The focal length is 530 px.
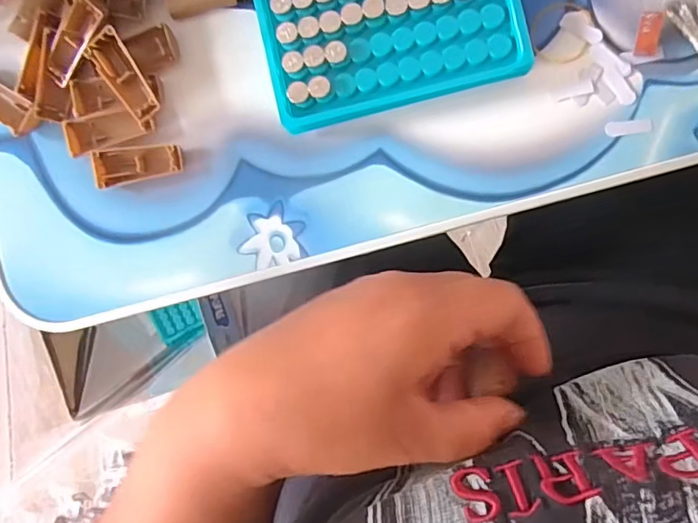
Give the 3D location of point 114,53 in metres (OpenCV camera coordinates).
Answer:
(-0.129, -0.115, 0.289)

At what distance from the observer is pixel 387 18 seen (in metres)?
0.271

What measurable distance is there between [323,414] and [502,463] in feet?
0.228

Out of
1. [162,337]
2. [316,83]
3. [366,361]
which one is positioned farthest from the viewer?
[162,337]

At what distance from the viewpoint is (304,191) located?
0.296 m

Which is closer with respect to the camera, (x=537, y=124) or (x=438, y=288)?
(x=438, y=288)

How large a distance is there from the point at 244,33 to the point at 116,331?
60.0 cm

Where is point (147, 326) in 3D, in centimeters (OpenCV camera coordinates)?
(-29.9, 9.5, 79.9)

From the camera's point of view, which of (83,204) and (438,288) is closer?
(438,288)

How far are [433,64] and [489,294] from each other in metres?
0.134

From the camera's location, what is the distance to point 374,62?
27.4cm

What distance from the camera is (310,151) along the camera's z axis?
0.968 feet

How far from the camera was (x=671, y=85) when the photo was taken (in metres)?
0.272

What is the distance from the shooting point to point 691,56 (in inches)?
10.59

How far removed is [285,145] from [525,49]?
0.135 meters

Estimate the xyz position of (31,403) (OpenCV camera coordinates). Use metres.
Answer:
(-0.519, 0.231, 0.885)

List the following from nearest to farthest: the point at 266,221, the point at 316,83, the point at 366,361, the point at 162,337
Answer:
1. the point at 366,361
2. the point at 316,83
3. the point at 266,221
4. the point at 162,337

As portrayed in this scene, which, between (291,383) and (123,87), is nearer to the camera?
(291,383)

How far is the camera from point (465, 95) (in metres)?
0.284

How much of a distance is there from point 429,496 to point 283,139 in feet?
0.638

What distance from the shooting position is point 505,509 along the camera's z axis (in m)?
0.181

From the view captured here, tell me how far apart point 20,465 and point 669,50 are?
3.319 feet

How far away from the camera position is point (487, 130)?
0.927ft
